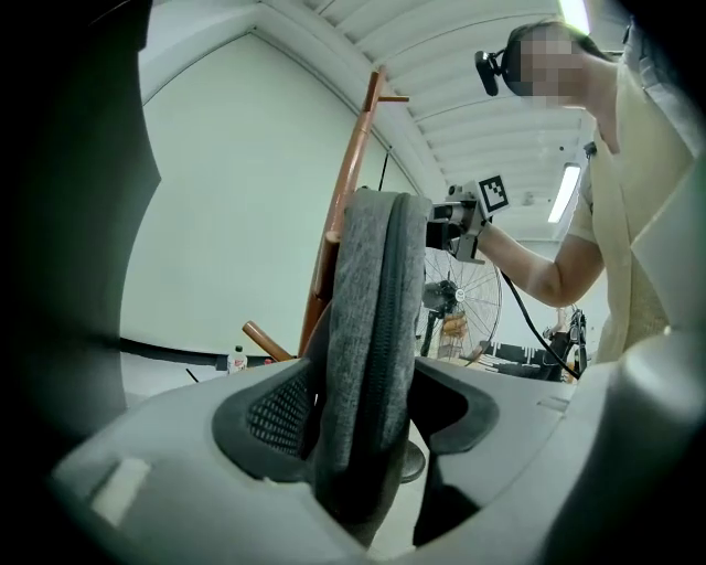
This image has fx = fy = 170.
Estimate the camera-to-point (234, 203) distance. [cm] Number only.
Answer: 67.1
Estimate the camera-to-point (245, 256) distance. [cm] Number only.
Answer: 74.1
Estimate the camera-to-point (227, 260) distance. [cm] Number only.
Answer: 68.0
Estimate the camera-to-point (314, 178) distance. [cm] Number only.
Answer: 98.4
